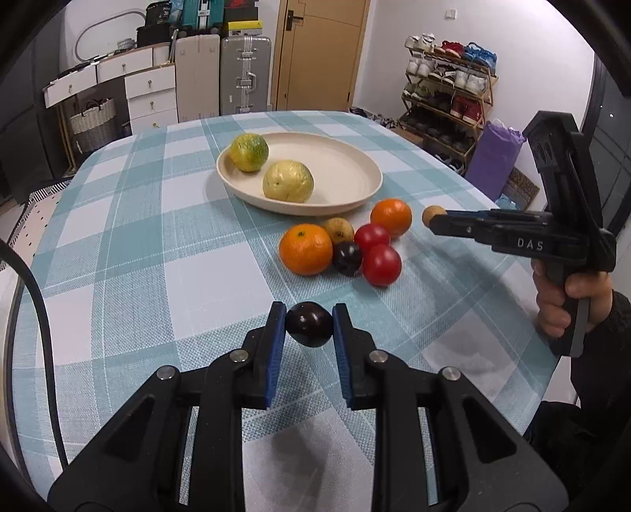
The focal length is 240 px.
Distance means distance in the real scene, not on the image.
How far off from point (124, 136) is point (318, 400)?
2205mm

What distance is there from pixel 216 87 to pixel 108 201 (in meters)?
1.714

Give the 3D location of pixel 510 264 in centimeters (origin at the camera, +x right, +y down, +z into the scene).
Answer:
(29.5, 2.6, 26.4)

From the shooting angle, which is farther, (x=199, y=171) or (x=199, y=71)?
(x=199, y=71)

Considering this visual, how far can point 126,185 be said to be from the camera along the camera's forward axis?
290mm

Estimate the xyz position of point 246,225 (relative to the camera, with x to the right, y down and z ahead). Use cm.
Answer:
(-6.8, -2.3, 25.5)

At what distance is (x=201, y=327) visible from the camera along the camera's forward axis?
0.166m

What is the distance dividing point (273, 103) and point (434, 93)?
5.254 ft

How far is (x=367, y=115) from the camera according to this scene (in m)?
2.438

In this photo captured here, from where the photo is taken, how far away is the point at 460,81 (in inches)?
47.58

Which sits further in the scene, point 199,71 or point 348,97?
point 348,97

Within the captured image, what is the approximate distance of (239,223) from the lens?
0.256 metres

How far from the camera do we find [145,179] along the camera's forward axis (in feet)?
0.996

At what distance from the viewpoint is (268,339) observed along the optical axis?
8.4 centimetres

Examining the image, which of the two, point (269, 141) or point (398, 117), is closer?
point (269, 141)

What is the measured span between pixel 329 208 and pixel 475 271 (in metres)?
0.194

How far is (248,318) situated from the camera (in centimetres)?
17.8

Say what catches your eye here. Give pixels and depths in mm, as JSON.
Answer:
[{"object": "dark plum", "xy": [308, 323], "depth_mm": 111}]
